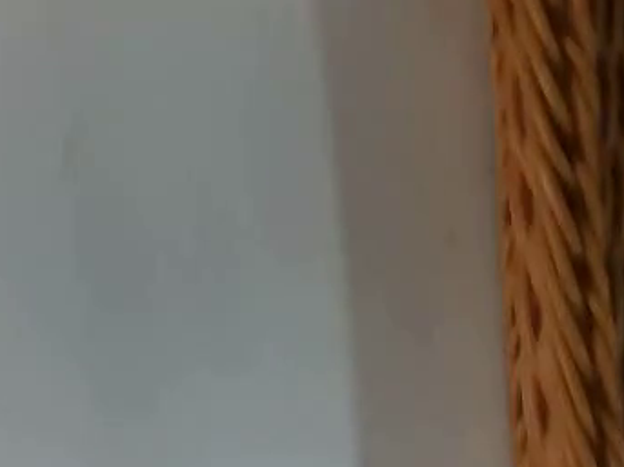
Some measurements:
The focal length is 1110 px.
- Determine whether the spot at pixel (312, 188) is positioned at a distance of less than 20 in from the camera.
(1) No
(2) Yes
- (2)
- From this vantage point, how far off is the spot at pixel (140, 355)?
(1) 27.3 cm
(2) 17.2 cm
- (1)
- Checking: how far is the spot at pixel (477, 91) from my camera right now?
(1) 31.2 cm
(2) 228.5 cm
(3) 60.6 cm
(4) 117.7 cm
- (1)
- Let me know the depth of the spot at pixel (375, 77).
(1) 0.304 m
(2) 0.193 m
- (1)
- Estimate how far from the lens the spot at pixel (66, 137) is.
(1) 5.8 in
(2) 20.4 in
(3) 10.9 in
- (3)
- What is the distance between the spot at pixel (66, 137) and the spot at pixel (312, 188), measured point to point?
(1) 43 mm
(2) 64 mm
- (2)
